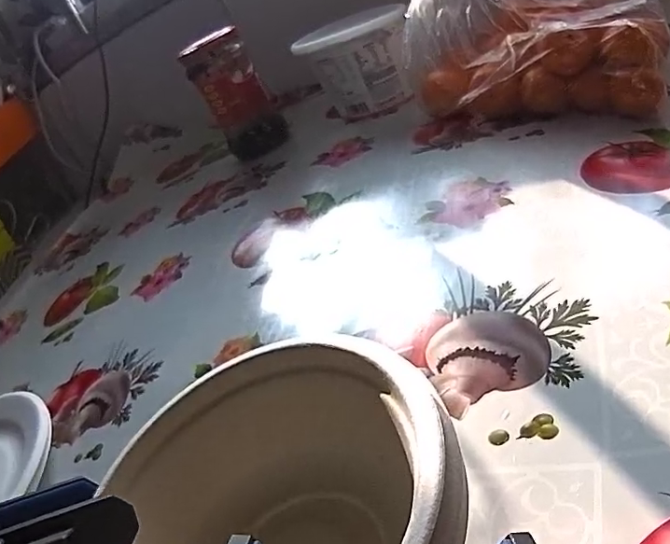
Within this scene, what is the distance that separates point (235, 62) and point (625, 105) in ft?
1.187

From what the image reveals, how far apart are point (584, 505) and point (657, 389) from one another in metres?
0.055

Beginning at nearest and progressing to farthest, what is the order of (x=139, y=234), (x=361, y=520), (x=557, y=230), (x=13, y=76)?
1. (x=361, y=520)
2. (x=557, y=230)
3. (x=139, y=234)
4. (x=13, y=76)

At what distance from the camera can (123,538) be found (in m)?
0.155

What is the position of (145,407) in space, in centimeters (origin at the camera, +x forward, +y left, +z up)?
(31.8, 11.2, -7.5)

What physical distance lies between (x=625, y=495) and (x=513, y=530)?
0.039 meters

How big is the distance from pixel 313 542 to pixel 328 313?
0.148 m

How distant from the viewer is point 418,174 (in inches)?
15.71

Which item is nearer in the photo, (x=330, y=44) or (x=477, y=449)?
(x=477, y=449)

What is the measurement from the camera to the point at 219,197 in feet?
1.776

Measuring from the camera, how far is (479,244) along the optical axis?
302 mm

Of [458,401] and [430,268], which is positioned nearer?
[458,401]

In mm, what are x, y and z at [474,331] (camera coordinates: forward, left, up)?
(250, -62, -26)

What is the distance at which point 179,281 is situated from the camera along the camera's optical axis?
430 millimetres

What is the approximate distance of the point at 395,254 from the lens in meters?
0.329

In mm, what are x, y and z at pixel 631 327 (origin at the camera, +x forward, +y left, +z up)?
(213, -121, -18)

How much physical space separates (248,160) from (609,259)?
16.56 inches

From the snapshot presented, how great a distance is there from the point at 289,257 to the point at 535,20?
0.255 m

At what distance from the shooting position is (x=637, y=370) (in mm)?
195

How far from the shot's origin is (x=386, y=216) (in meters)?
0.370

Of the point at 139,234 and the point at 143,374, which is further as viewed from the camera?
the point at 139,234

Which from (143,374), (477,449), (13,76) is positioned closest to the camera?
(477,449)

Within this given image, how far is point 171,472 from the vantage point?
0.194m
